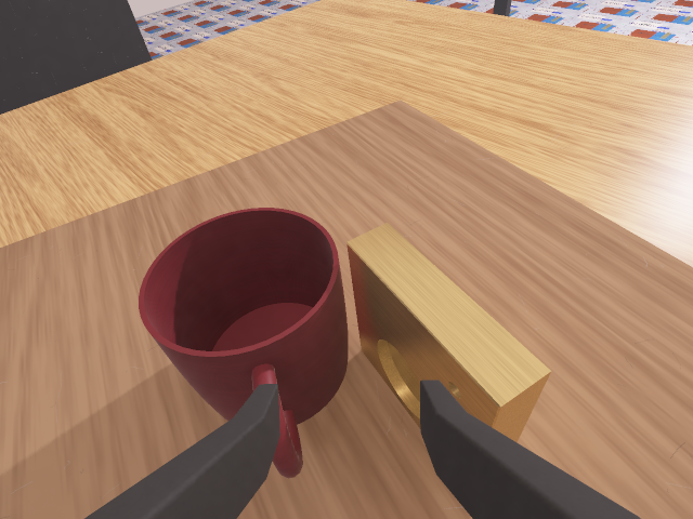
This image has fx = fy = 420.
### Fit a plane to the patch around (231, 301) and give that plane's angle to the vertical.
4°

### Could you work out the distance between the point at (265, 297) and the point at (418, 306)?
15 centimetres

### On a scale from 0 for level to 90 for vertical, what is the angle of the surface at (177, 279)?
90°

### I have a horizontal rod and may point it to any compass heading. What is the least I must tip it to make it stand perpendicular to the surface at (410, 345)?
0°

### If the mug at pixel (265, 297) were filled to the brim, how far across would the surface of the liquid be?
9 centimetres

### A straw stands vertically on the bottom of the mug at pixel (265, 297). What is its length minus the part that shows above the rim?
8 centimetres

